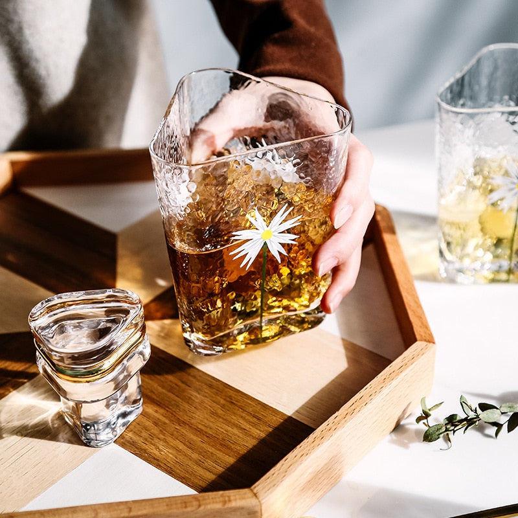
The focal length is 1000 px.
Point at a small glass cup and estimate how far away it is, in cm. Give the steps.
Pixel: (247, 204)
Edges: (241, 348), (250, 76)
Span in the image = sqrt((250 - 241)^2 + (348 - 76)^2) = 272 px
Real span: about 11.0 cm
Distance from the camera = focal length * real span / span in the image = 1000 * 11.0 / 272 = 40.4 cm
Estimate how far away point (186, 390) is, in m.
0.409
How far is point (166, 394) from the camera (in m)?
0.407
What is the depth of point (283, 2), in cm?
56.2
